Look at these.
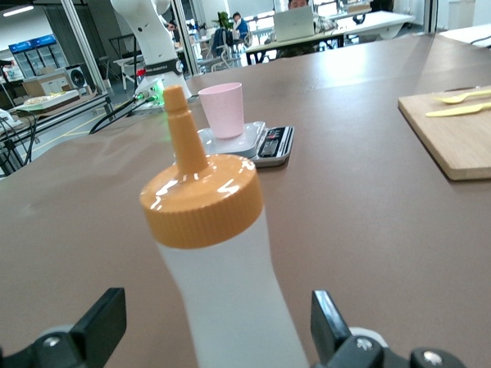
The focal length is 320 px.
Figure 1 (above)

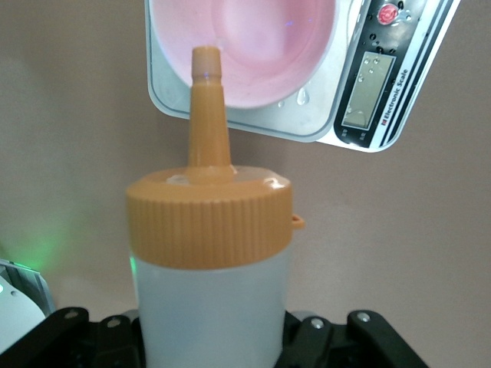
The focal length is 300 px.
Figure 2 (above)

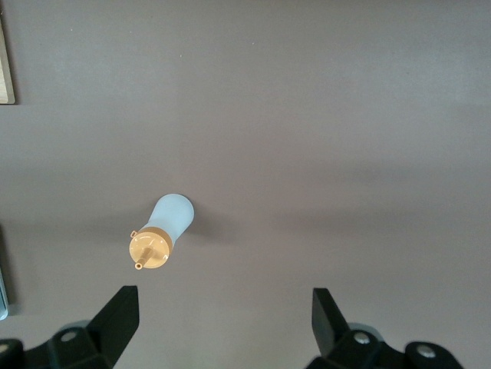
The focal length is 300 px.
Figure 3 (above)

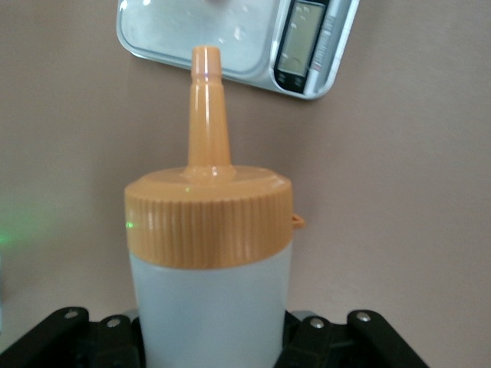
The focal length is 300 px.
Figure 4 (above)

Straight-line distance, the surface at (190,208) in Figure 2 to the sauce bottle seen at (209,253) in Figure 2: 14 millimetres.
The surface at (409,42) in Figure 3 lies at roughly 481 millimetres from the camera.
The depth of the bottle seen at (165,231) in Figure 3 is 404 millimetres.
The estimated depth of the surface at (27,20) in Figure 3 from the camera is 463 millimetres.
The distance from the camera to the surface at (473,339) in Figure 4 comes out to 278 millimetres.
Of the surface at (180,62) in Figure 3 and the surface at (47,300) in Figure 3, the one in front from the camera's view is the surface at (180,62) in Figure 3.
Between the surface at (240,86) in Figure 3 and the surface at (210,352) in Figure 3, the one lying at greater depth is the surface at (210,352) in Figure 3.
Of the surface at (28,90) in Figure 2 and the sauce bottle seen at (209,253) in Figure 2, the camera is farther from the surface at (28,90) in Figure 2.
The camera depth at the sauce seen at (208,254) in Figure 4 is 77 millimetres.
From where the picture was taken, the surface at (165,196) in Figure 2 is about 87 millimetres away.
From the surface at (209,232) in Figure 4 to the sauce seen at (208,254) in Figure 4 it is 6 millimetres.
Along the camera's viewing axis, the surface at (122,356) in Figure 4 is 95 millimetres out.
